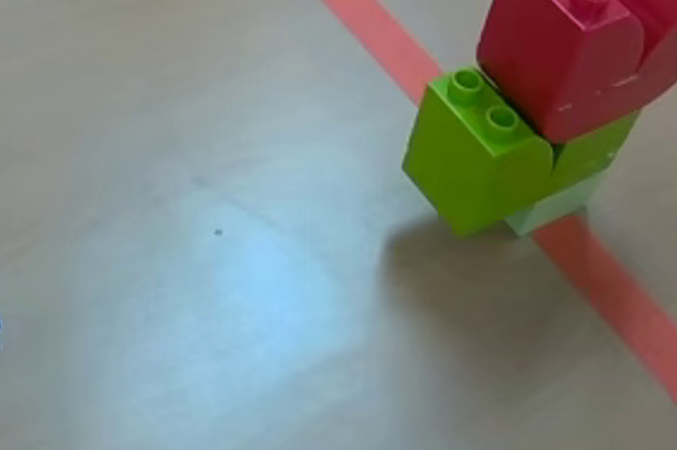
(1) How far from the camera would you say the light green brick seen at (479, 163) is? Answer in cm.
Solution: around 25.9 centimeters
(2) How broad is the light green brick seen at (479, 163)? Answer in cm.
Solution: around 4.4 centimeters
